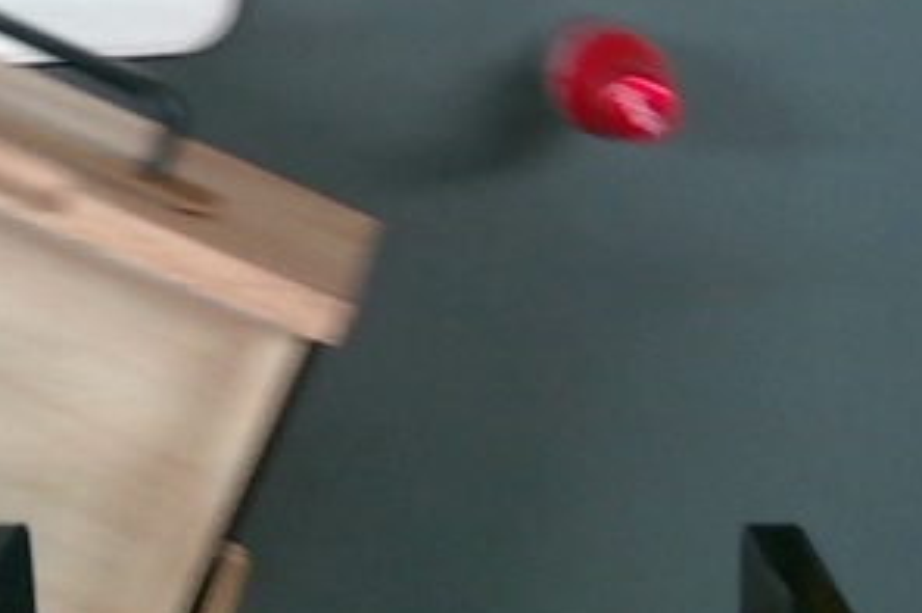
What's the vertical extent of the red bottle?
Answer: I'd say 19.2 centimetres.
